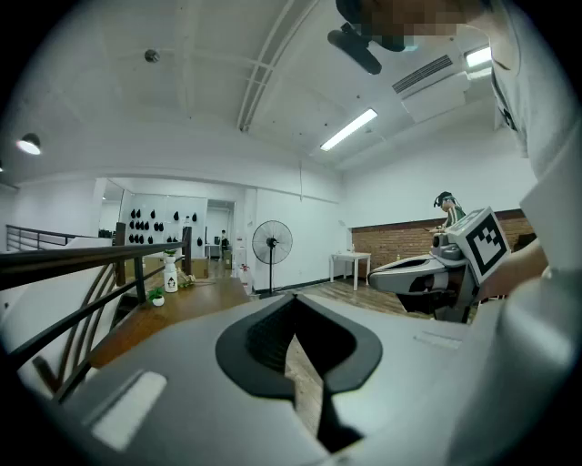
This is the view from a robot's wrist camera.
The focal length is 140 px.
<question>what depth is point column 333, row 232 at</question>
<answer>Around 11.8 feet</answer>
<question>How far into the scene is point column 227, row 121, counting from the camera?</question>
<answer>Around 7.5 feet</answer>
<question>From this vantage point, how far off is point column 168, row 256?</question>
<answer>Around 2.2 feet</answer>
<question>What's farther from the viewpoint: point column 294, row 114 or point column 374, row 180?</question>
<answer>Point column 374, row 180</answer>
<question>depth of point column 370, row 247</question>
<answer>Around 10.8 feet</answer>
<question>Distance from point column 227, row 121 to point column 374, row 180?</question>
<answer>Around 12.1 feet</answer>
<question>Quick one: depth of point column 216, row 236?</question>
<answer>Around 15.9 feet</answer>
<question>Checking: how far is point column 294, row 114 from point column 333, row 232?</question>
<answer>Around 9.5 feet</answer>
